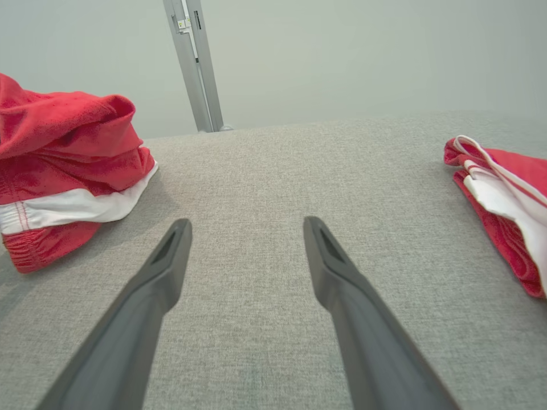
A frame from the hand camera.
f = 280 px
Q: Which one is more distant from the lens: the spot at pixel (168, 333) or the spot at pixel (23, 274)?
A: The spot at pixel (23, 274).
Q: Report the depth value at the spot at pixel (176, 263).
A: 8.3 cm.
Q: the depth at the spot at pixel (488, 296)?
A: 18.1 cm.
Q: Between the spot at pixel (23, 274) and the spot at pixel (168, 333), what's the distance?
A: 14.8 cm.
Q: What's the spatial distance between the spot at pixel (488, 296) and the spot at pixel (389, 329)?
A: 15.3 cm.
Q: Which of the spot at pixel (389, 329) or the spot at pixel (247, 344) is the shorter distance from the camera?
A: The spot at pixel (389, 329).
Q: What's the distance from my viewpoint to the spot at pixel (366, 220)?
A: 23.2 cm.
